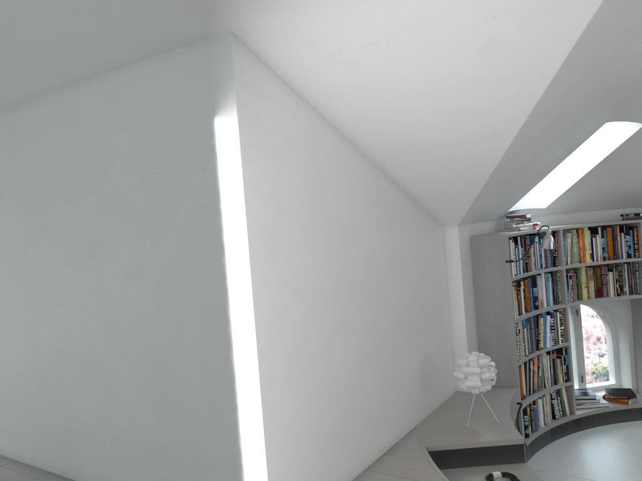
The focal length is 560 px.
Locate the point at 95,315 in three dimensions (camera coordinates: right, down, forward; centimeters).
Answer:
(-143, 59, 354)

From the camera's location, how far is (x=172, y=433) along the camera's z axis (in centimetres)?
319

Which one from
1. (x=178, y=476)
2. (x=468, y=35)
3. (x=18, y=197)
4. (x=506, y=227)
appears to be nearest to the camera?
(x=468, y=35)

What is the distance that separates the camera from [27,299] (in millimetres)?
3982

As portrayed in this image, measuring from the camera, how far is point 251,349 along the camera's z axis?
282 cm

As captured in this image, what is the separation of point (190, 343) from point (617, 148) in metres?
4.16

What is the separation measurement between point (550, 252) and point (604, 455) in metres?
1.89

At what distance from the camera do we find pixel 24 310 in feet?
13.2

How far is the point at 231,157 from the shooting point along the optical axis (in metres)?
2.82

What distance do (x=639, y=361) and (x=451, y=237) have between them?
2798mm

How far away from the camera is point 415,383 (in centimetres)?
429

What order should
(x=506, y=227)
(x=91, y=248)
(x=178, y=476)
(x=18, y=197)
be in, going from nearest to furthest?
(x=178, y=476), (x=91, y=248), (x=18, y=197), (x=506, y=227)

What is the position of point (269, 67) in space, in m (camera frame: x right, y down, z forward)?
(-0.28, -0.85, 3.02)

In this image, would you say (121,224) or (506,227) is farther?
(506,227)

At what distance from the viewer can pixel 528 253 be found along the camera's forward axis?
5291 millimetres

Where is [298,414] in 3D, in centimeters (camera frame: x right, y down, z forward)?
(-13, 104, 304)

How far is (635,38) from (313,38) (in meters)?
1.72

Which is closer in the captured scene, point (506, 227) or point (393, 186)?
point (393, 186)

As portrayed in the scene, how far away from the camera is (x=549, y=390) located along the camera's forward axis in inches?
211

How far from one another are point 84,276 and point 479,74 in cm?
269

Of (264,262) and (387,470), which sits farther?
(387,470)

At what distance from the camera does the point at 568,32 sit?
2437mm

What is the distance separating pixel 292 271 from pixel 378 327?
3.48 feet
